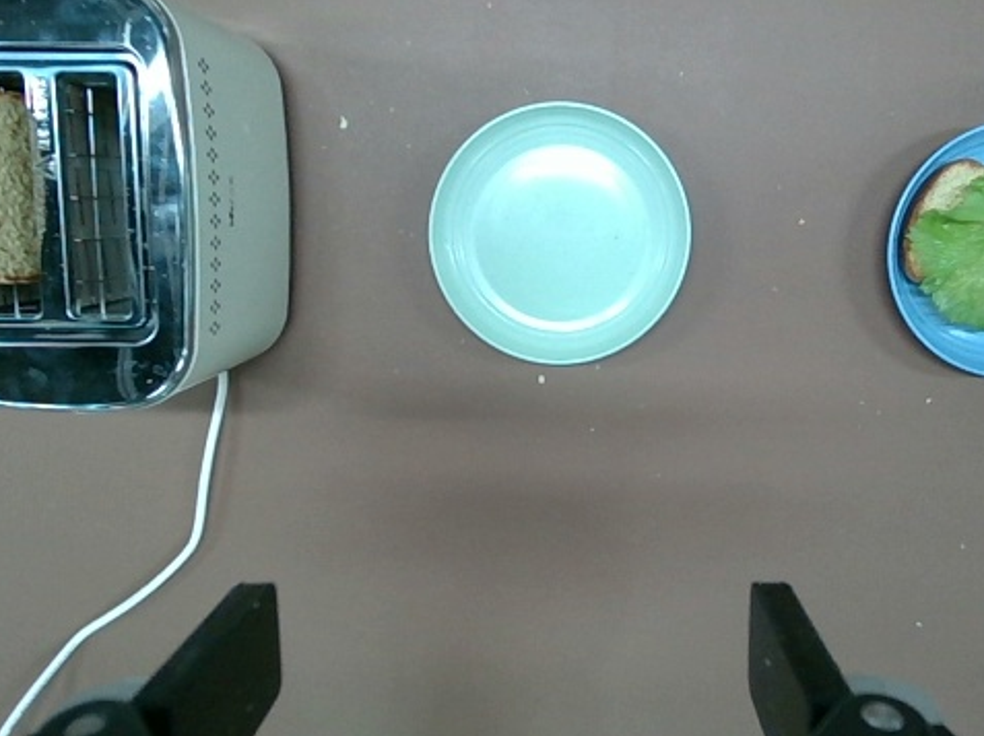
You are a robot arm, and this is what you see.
Question: Quick one: the mint-green plate at (x=558, y=221) narrower than 50cm? Write 1 for yes and 0 for no.
Answer: 1

Question: For the mint-green plate at (x=558, y=221), the stationary target, which direction must the toaster be moved horizontally in the image?
Answer: right

Question: Which vertical direction in the frame gets the mint-green plate at (x=558, y=221) over to the toaster?
Answer: up

